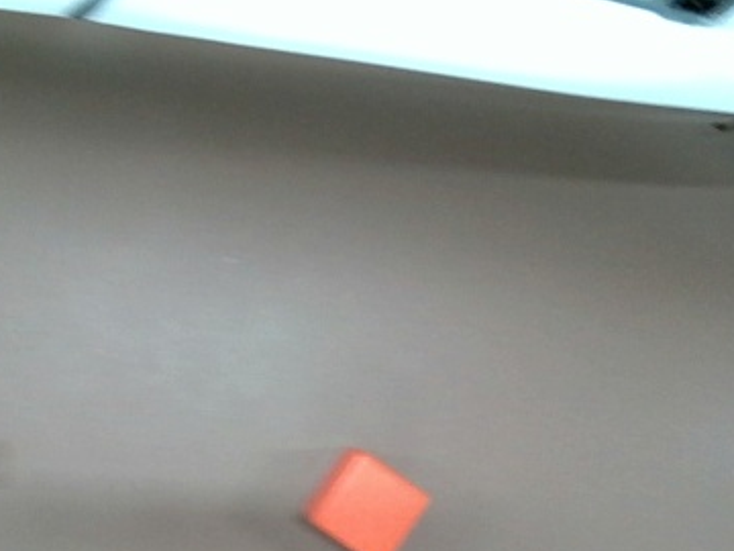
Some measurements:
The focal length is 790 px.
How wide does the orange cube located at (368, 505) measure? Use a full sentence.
The real-world width of the orange cube located at (368, 505) is close to 5.7 cm.
